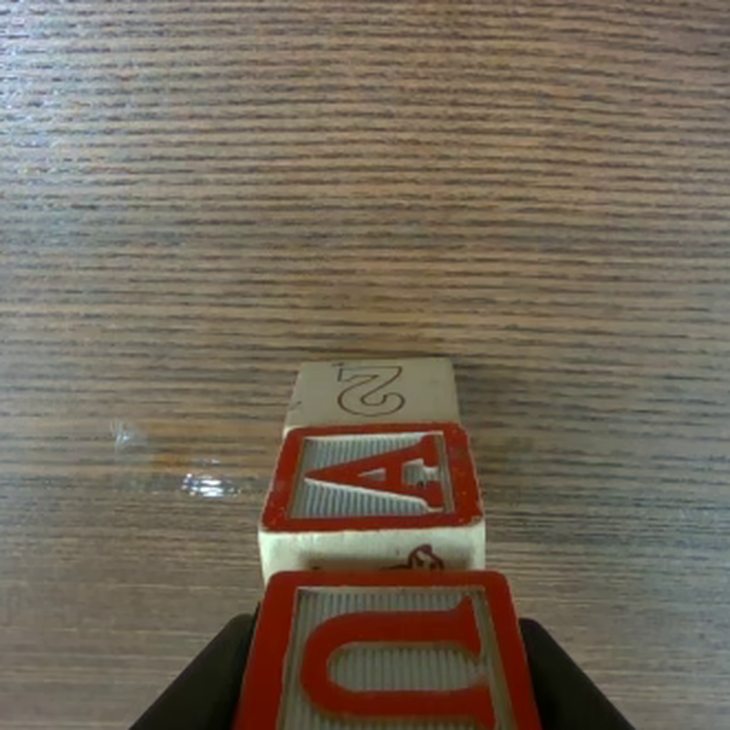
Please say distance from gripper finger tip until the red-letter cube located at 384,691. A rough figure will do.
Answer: Approximately 2 cm
